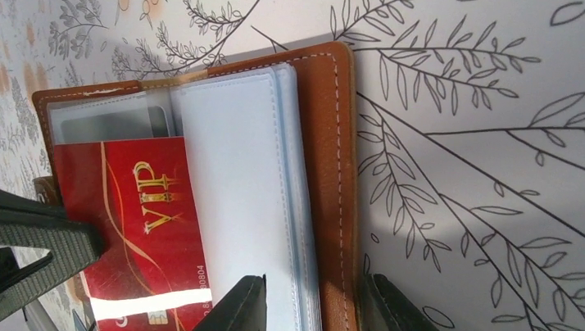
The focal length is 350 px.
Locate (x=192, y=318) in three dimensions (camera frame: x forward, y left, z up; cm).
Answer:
(14.7, 4.2, -6.3)

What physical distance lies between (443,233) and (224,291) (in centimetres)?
8.7

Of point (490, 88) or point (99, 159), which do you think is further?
point (99, 159)

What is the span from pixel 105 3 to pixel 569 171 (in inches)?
8.04

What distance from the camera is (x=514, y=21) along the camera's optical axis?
61 millimetres

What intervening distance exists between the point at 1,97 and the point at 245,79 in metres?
0.47

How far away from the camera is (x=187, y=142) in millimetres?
128

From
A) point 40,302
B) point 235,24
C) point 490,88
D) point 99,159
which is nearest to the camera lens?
point 490,88

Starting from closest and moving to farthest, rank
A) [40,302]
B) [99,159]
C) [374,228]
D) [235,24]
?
[374,228], [235,24], [99,159], [40,302]

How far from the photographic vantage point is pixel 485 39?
0.07 m

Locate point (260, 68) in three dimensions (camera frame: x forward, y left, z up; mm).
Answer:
(97, 9, 27)

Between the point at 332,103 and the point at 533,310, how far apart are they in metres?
0.06

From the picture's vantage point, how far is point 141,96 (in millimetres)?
142

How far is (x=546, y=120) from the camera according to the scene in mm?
60

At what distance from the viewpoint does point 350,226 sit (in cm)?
9.3

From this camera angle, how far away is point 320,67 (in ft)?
0.29

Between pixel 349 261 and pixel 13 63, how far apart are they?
0.40m

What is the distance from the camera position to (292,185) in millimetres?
97

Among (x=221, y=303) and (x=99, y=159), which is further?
(x=99, y=159)

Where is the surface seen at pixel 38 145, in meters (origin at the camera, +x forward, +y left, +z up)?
(0.346, 0.241, 0.019)

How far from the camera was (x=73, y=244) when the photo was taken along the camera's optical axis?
0.457 ft

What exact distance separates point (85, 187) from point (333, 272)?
0.344ft

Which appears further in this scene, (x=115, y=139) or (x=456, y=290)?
(x=115, y=139)
